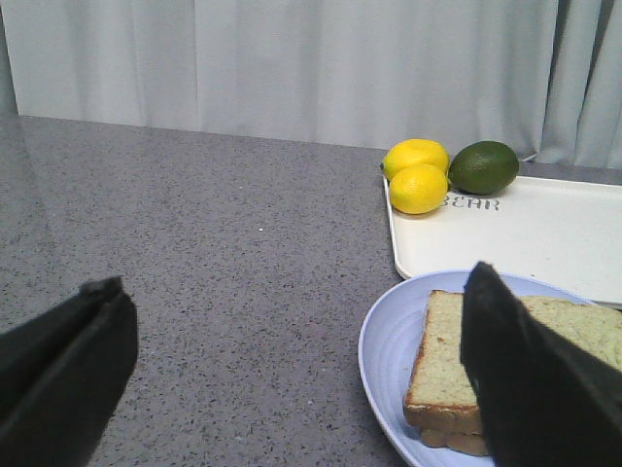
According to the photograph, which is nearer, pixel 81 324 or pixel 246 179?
pixel 81 324

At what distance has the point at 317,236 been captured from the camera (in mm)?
505

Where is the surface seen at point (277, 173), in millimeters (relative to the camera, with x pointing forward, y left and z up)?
(640, 46, 51)

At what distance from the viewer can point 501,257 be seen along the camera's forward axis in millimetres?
491

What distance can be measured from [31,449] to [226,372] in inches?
11.17

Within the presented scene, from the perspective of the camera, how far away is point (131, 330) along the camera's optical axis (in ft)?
0.306

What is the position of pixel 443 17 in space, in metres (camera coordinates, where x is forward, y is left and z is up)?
(0.657, -0.180, 0.265)

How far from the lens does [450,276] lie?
0.410m

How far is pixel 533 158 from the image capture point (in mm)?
747

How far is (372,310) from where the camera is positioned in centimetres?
35.8

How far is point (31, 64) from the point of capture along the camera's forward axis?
28.55 inches

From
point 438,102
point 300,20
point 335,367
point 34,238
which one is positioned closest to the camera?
point 335,367

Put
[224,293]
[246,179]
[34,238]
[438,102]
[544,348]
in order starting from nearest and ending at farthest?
[544,348]
[224,293]
[34,238]
[246,179]
[438,102]

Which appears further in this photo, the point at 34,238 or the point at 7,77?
the point at 7,77

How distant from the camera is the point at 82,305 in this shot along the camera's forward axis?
0.264 feet

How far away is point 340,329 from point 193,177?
0.320m

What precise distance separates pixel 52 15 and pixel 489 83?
63.7 centimetres

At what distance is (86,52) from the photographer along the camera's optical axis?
2.328ft

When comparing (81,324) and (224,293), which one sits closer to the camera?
(81,324)

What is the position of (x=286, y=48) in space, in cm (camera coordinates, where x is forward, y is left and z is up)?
(69.0, 3.7, 23.6)

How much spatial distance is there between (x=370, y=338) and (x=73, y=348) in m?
0.290

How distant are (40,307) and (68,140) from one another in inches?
15.11

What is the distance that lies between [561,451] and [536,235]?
509mm
